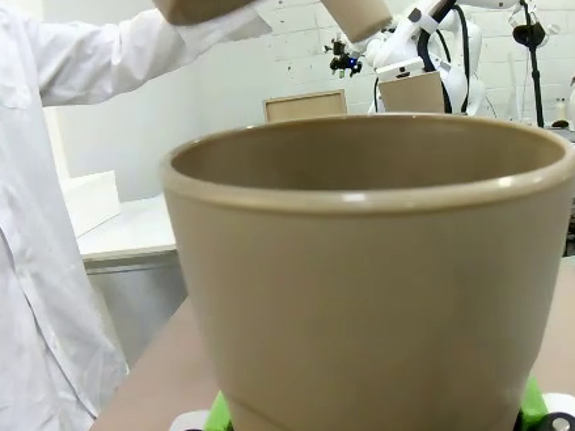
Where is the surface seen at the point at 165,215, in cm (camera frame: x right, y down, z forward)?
(-37.3, 0.0, 142.2)

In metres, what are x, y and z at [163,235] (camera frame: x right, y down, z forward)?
(-0.326, 0.051, 1.217)

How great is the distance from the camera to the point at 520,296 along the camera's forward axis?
6.2 centimetres

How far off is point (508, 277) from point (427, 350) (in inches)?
0.59

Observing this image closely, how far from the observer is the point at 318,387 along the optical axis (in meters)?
0.065

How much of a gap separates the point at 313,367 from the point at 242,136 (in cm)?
6.2

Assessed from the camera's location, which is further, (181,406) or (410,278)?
(181,406)

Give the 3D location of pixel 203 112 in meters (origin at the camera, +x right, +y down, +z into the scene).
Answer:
(-0.663, -0.807, 3.634)

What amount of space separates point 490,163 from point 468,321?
0.057 meters

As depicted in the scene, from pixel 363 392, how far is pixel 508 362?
0.025 m

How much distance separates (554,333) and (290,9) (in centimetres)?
339.8

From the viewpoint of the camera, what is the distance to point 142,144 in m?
2.593

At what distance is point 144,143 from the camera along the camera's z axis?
8.580ft

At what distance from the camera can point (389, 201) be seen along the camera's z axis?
0.172ft

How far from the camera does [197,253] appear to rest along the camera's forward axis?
0.067 m

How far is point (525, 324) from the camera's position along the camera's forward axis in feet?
0.216

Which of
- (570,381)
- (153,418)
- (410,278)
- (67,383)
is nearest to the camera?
(410,278)

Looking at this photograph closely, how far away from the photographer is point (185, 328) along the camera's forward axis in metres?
0.635

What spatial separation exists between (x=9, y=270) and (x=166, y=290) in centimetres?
205.6

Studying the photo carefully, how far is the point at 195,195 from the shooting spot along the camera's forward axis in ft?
0.202

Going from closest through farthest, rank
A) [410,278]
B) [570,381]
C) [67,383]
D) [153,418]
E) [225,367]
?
[410,278] < [225,367] < [570,381] < [153,418] < [67,383]

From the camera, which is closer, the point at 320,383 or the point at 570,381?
the point at 320,383

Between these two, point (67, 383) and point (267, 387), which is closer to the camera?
point (267, 387)
